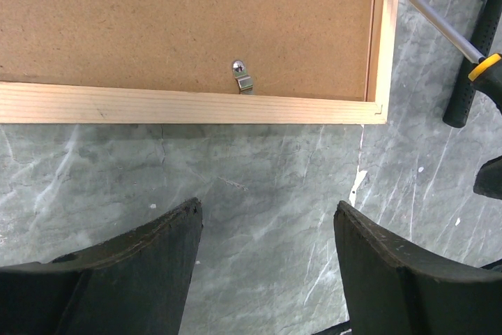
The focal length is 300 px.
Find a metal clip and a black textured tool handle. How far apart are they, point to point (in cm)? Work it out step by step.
Metal clip: at (238, 68), depth ≈ 15.9 cm
Black textured tool handle: at (489, 17), depth ≈ 27.9 cm
Offset across the image ≈ 23.6 cm
Depth offset = 27.9 − 15.9 = 12.0 cm
Distance = √(offset across the image² + depth offset²) = √(23.6² + 12.0²) = 26.5 cm
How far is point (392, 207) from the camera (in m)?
0.268
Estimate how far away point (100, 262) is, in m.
0.070
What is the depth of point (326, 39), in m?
0.185
